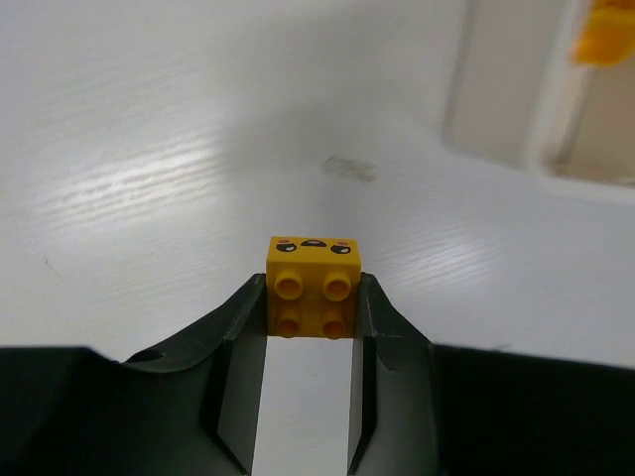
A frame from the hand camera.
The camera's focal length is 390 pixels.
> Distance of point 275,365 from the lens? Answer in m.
0.260
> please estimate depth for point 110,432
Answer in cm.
4.1
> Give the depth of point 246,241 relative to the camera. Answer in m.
0.233
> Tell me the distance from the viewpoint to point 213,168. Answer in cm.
21.8
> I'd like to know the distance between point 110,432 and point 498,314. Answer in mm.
282
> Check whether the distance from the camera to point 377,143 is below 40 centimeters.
yep
